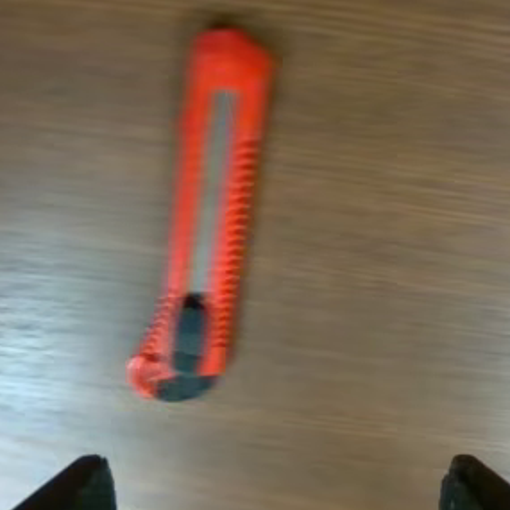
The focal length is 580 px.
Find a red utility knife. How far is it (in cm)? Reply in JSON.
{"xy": [178, 364], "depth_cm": 23.2}
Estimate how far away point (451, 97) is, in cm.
19.0
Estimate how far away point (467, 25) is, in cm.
18.0
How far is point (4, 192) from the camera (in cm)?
22.1
